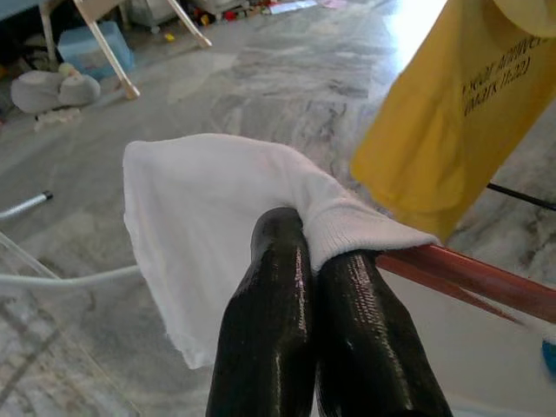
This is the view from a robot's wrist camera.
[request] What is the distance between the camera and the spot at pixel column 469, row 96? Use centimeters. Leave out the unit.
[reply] 43.6
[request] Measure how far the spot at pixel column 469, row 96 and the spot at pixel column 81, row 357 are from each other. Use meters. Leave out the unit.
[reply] 0.981
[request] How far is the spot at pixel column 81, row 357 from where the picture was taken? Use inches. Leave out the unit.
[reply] 34.2
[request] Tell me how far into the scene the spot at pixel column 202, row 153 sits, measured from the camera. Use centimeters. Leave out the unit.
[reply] 12.5
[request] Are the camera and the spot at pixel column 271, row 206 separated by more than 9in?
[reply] No.
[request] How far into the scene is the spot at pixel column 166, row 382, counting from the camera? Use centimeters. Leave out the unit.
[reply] 81.7
